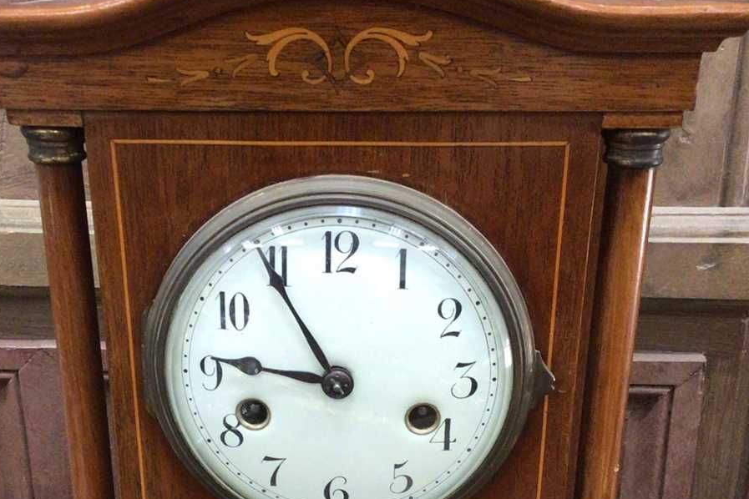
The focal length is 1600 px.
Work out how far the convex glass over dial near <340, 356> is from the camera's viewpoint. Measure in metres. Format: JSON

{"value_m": 0.584}

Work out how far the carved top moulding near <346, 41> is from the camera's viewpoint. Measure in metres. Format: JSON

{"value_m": 0.553}

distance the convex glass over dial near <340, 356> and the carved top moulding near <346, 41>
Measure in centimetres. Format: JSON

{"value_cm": 11.2}

